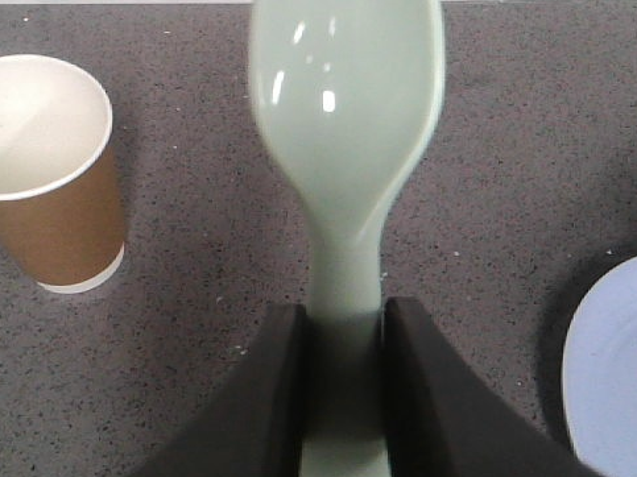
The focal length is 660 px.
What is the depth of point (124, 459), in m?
0.35
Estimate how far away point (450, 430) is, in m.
0.08
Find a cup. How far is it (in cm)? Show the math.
Pixel: (33, 170)
Edge pixels: (12, 55), (40, 287)
Size in the image = sqrt((40 - 12)^2 + (287 - 55)^2) = 234 px
True size ≈ 13.5 cm
Distance = focal length * true size / size in the image = 660 * 13.5 / 234 = 38.1 cm
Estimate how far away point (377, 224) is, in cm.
12.4
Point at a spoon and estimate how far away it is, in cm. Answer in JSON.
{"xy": [346, 66], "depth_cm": 13.3}
